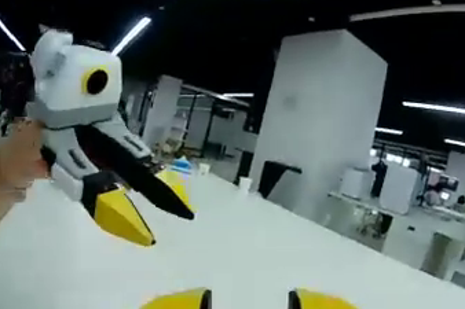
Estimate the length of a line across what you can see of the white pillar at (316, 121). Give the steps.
Physical size ~ 139.6 cm
Opposite edges: (266, 109), (373, 136)
Apparent size = sqrt((373 - 266)**2 + (136 - 109)**2) = 110 px
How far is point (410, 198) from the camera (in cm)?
219.3
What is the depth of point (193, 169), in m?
1.88
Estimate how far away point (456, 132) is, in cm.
456.9
